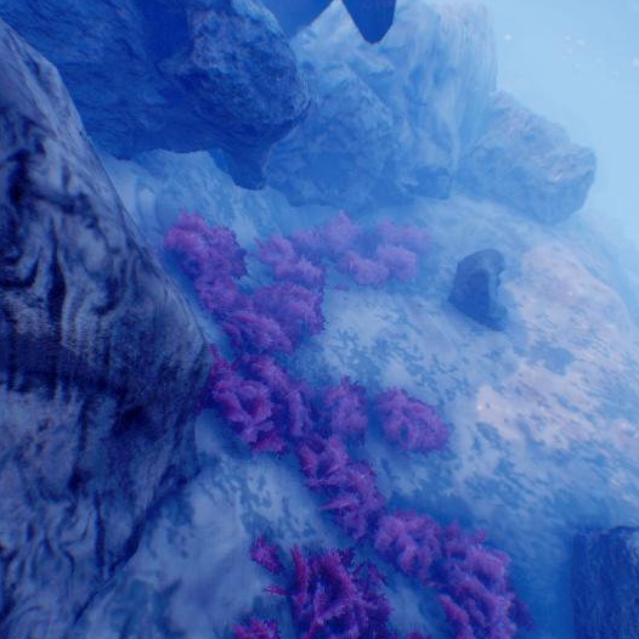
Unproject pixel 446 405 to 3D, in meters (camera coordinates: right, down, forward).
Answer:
(2.82, 1.91, 8.57)

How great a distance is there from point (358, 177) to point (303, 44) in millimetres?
5632

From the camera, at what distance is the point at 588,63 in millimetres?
54015

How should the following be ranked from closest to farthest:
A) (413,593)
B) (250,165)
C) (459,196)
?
(413,593), (250,165), (459,196)

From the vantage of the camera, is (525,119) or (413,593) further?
(525,119)

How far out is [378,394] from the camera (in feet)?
26.5

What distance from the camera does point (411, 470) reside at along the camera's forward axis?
739 centimetres

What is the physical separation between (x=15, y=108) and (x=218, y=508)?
4240 millimetres

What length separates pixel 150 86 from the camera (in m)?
6.67

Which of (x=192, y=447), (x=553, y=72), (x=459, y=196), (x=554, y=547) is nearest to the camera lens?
(x=192, y=447)

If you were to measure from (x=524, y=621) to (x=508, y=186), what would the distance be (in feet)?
46.2

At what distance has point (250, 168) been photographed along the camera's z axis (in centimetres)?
845

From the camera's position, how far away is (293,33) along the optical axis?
10.3m

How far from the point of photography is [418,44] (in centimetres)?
1253

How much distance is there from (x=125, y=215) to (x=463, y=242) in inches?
457

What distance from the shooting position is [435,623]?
5224 mm

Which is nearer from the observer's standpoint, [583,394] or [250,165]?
[250,165]

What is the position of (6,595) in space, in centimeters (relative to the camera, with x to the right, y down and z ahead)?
(-203, 180, 246)

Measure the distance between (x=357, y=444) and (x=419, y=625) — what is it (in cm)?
291

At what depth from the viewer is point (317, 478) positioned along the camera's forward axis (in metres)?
6.38

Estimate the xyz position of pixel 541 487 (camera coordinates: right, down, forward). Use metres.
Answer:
(4.32, 3.29, 7.47)

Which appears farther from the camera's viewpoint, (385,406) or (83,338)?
(385,406)

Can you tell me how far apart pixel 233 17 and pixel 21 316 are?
609 centimetres
